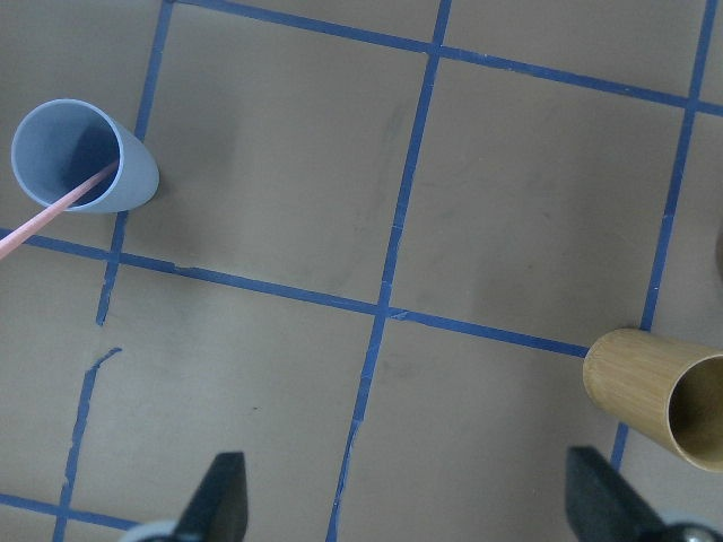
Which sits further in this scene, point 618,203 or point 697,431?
point 618,203

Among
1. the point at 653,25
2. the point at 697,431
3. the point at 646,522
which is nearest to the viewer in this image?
the point at 646,522

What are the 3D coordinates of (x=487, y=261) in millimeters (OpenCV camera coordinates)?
(111, -9, 472)

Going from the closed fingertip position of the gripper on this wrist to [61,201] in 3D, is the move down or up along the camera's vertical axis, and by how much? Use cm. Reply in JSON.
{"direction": "up", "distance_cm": 10.5}

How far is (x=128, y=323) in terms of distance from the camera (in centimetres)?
47.3

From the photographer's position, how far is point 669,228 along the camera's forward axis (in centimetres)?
47.2

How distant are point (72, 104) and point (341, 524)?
1.337ft

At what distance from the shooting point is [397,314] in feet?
1.551

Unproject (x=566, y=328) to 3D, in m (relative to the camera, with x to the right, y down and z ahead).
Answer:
(0.183, 0.051, 0.473)

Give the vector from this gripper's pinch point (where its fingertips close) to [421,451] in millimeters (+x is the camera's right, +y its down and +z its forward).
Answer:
(41, 105, 315)

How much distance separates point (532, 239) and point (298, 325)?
224 mm

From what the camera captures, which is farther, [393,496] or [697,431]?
[393,496]

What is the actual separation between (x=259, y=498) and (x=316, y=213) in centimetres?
26.3

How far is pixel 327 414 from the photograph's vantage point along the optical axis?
47.5cm

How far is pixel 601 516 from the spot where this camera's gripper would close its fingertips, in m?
0.057

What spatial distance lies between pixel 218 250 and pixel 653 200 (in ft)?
1.289

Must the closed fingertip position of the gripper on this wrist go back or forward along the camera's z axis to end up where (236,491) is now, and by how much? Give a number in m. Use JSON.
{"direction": "back", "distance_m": 0.026}

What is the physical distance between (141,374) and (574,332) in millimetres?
392

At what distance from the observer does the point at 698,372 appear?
412 mm

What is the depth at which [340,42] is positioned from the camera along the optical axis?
46.7 centimetres

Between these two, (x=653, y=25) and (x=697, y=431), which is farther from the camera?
(x=653, y=25)

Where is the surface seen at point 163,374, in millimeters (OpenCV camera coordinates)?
(-181, 93, 474)

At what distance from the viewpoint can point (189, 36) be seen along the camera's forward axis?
0.467 metres

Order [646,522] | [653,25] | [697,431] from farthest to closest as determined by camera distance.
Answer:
[653,25]
[697,431]
[646,522]

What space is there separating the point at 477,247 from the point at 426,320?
0.260 feet

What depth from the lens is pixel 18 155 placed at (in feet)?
1.205

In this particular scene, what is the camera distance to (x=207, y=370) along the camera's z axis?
47.4 centimetres
